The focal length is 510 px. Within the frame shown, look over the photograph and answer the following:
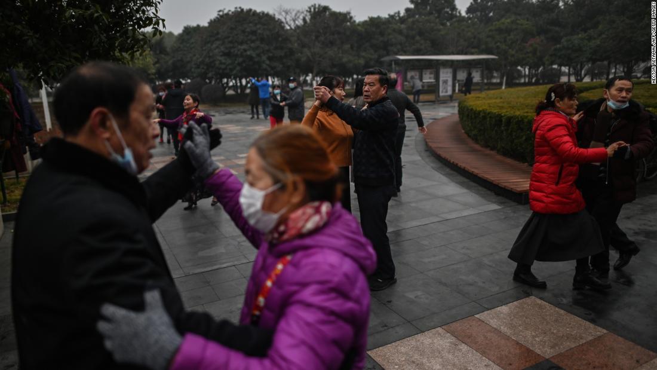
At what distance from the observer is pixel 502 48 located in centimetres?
3912

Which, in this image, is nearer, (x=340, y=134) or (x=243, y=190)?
(x=243, y=190)

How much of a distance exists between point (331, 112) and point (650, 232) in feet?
13.2

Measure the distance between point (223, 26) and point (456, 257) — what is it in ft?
104

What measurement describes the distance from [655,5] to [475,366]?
14827mm

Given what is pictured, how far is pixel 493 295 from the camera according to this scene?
436 cm

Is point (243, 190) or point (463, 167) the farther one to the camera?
point (463, 167)

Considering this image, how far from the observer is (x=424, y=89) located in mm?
37438

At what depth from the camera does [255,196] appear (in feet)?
4.83

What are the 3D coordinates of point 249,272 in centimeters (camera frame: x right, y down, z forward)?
(-77, 85, 490)

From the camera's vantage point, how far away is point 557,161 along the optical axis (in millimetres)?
4227

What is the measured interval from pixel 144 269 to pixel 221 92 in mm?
29817

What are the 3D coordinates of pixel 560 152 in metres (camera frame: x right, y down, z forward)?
(1.85, -0.26, 4.04)

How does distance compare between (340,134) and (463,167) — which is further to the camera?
(463,167)

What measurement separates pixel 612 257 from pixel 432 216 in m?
2.21

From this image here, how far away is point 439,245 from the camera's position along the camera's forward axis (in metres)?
5.60

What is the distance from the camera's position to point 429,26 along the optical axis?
4241 centimetres

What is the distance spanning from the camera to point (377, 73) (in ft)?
14.9

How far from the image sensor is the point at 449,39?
41125 mm

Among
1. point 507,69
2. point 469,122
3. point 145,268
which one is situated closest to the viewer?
point 145,268

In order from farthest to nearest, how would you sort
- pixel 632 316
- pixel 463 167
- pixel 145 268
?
pixel 463 167, pixel 632 316, pixel 145 268

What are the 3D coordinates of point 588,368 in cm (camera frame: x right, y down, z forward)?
(169, 119, 329)

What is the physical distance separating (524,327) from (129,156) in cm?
334
